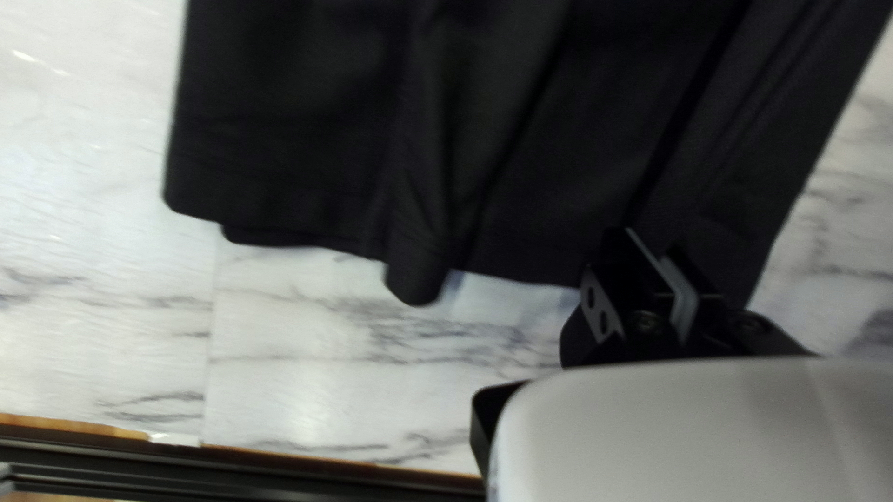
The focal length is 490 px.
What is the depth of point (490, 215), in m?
0.188
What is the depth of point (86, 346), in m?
0.209
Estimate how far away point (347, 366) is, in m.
0.228
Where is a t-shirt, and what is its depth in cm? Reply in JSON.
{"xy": [326, 121], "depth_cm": 16.0}
